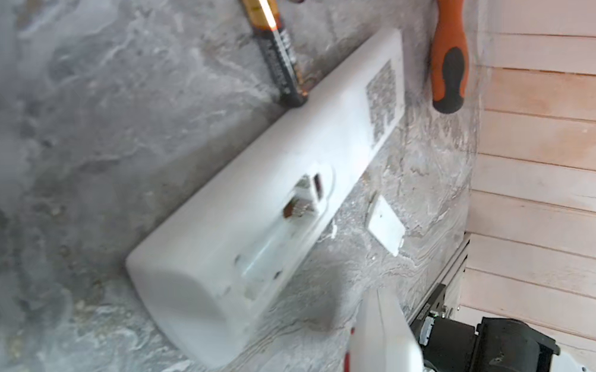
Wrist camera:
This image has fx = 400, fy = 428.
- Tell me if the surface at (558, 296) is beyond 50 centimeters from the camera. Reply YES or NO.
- YES
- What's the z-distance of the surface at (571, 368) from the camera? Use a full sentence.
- Along the camera's viewing axis, the surface at (571, 368) is 37.2 centimeters out.
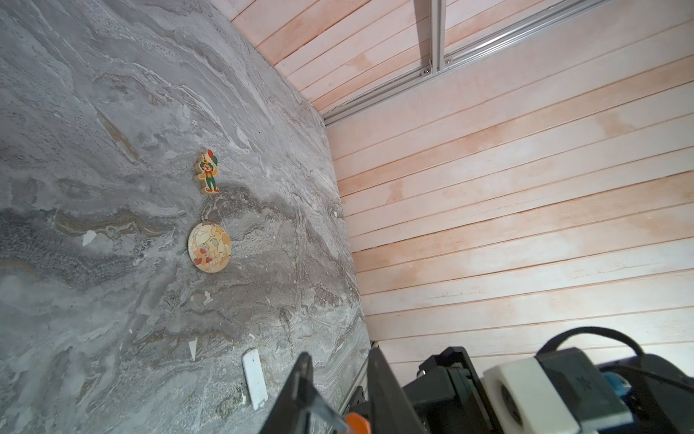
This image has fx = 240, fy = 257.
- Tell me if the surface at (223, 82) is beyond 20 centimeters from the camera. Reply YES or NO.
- YES
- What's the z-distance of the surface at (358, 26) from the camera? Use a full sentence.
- Along the camera's viewing axis, the surface at (358, 26) is 56.4 centimeters out.
